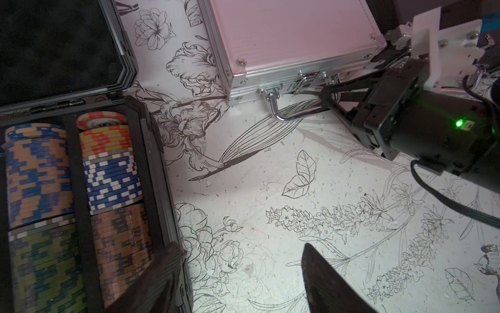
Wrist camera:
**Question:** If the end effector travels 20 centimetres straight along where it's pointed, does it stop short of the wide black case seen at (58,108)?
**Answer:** Nope

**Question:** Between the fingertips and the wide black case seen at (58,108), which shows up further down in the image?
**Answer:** The fingertips

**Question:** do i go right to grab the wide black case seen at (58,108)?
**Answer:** Nope

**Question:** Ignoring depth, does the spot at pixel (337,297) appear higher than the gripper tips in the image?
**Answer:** Nope

